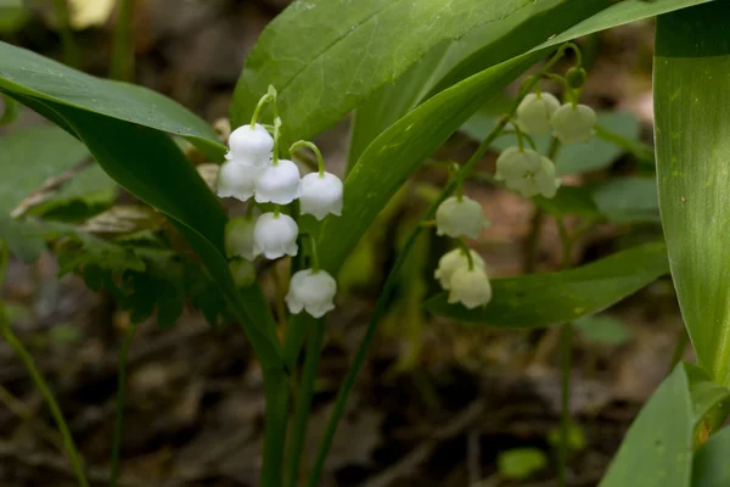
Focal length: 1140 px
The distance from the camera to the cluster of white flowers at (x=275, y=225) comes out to 18.5 cm.
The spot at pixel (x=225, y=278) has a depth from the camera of 19.7 cm.
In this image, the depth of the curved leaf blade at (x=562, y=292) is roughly 21.2 cm.
